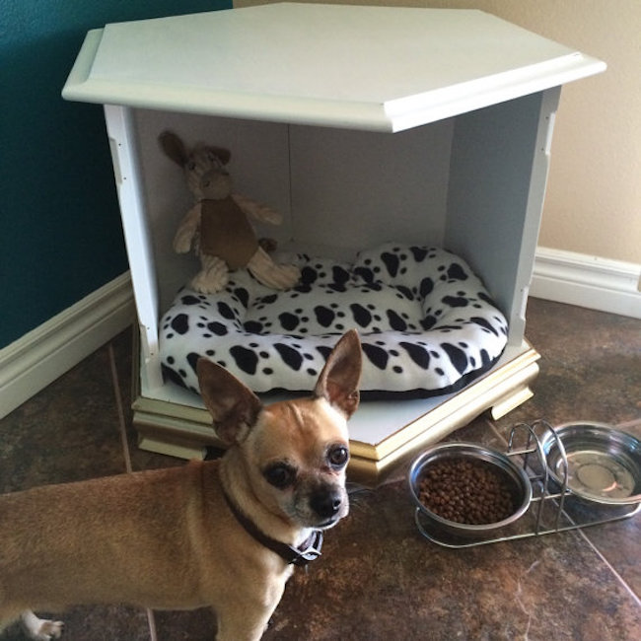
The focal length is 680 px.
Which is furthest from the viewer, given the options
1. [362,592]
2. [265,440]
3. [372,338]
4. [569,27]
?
[569,27]

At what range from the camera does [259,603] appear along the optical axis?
88cm

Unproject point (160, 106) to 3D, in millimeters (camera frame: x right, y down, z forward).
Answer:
(-226, -303, 967)

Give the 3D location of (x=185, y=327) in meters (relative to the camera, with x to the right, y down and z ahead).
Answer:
(-0.25, 0.01, 1.27)

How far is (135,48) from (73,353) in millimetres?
682

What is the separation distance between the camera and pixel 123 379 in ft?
4.93

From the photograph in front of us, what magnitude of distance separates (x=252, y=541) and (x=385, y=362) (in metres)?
0.45

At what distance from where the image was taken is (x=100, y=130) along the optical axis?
150 centimetres

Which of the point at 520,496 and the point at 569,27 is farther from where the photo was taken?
the point at 569,27

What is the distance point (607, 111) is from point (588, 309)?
48 centimetres

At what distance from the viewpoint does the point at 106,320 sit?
1.60 metres

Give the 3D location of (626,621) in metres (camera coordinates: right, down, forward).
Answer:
(0.45, 0.44, 1.00)

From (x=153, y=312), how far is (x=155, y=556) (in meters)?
0.50

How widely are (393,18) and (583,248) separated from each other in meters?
0.72

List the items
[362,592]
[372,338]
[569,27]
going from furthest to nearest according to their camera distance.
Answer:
1. [569,27]
2. [372,338]
3. [362,592]

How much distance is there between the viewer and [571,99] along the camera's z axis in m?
1.57

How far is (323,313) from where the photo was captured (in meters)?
1.46

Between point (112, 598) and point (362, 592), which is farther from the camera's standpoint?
point (362, 592)

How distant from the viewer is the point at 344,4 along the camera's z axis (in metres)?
1.65

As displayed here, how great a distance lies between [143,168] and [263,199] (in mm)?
424

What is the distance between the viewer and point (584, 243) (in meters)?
1.70

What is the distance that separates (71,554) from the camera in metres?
0.82

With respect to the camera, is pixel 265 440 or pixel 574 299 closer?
pixel 265 440
